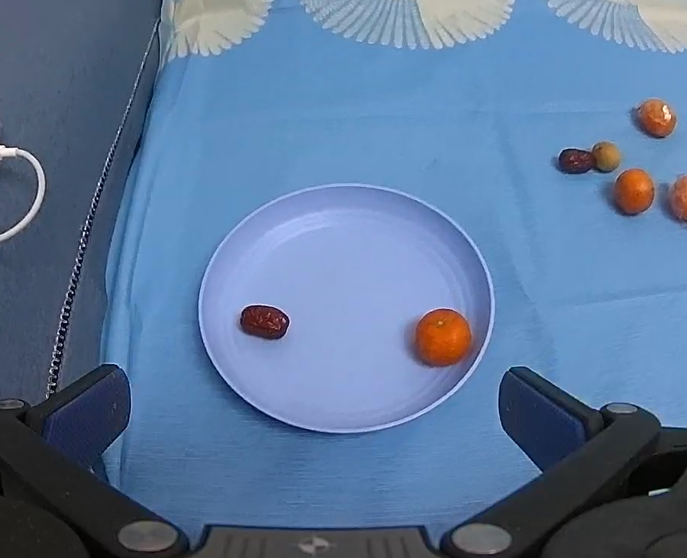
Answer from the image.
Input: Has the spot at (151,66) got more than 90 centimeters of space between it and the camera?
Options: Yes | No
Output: No
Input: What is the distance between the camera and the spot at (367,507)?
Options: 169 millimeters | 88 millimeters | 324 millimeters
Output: 324 millimeters
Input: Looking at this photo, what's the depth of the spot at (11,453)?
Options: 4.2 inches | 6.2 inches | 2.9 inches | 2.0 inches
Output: 2.9 inches
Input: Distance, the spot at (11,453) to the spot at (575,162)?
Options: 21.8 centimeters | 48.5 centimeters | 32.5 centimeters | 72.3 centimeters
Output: 48.5 centimeters
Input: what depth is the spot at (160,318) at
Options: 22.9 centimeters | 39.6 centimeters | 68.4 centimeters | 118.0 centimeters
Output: 39.6 centimeters
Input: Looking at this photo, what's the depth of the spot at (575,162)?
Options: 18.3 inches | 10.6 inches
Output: 18.3 inches
